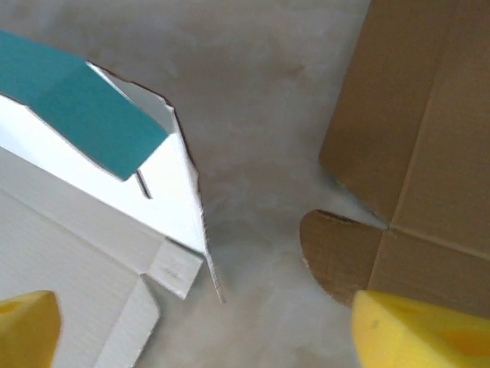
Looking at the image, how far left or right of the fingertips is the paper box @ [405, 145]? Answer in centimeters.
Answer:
Right: 10.9 centimeters.
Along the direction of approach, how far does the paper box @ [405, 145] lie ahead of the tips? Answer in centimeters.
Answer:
10.9 centimeters.
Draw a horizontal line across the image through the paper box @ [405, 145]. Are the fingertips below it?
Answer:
Yes.
